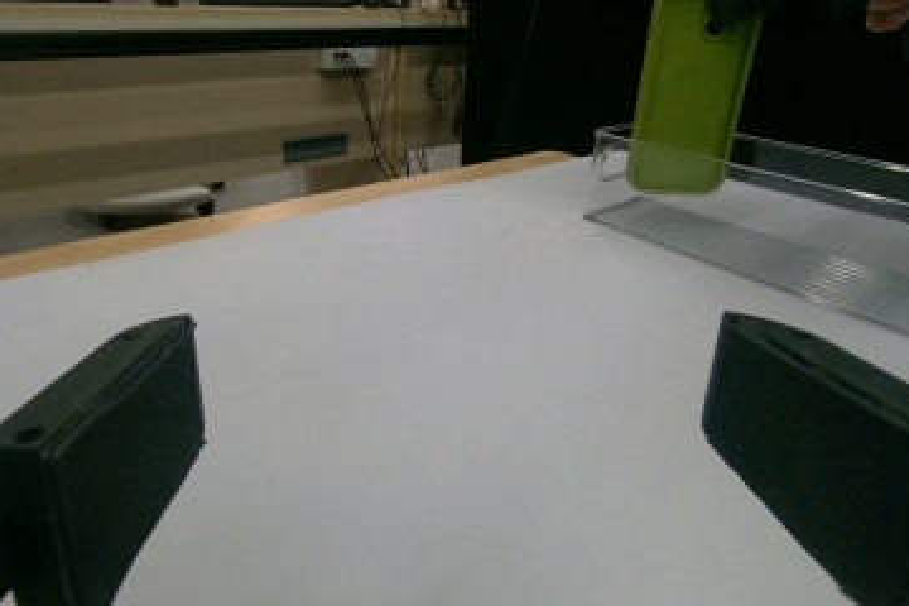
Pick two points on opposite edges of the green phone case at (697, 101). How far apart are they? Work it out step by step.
Physical size ≈ 7.5 cm
Endpoints: (640, 88), (739, 111)
Size in pixels = √((739 - 640)² + (111 - 88)²) = 102 px
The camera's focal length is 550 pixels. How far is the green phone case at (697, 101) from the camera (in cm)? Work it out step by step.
Distance = focal length × physical size / size in pixels = 550 × 7.5 / 102 = 40.4 cm
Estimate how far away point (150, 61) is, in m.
1.237
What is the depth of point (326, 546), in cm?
18.6
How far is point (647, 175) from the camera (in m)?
0.409
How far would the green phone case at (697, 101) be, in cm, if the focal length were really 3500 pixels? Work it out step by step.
Distance = focal length × physical size / size in pixels = 3500 × 7.5 / 102 = 257.4 cm
